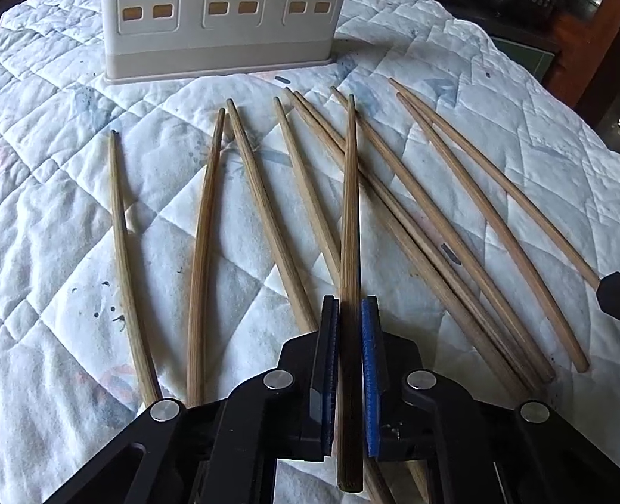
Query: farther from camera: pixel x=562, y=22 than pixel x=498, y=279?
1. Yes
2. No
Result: 1
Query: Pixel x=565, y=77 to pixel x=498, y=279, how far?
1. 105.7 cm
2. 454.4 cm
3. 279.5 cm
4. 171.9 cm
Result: 1
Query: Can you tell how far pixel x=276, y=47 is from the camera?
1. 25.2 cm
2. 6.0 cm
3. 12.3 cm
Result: 1
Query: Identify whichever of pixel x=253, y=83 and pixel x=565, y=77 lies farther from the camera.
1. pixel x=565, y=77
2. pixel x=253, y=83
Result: 1
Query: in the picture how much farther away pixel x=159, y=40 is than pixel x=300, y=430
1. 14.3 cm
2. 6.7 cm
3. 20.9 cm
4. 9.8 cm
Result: 1
